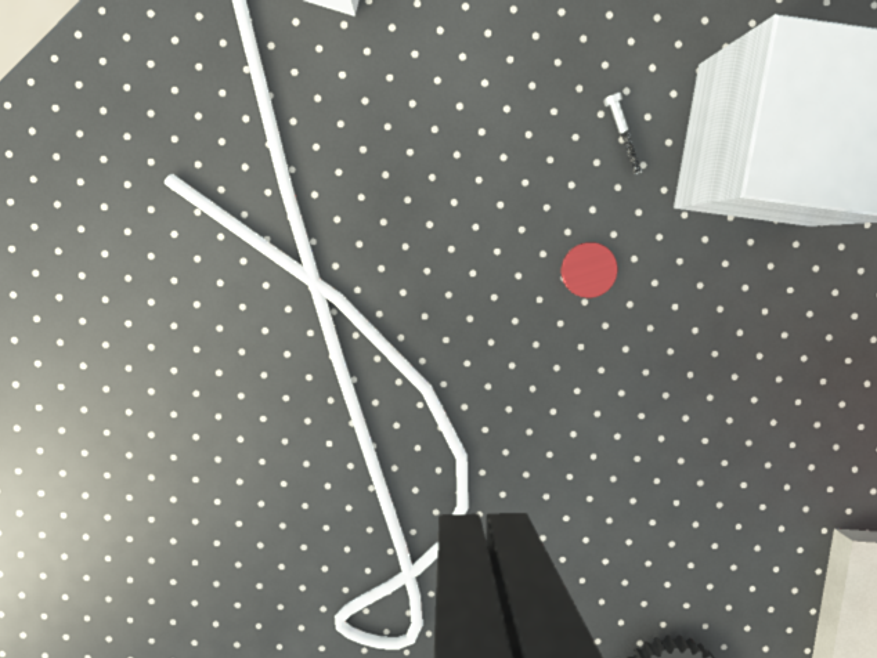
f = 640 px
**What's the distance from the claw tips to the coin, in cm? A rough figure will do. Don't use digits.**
thirteen centimetres

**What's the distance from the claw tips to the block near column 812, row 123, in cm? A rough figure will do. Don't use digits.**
fourteen centimetres

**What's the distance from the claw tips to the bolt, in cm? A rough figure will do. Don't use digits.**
sixteen centimetres

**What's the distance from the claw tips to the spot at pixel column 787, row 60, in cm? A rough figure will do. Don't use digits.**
fifteen centimetres

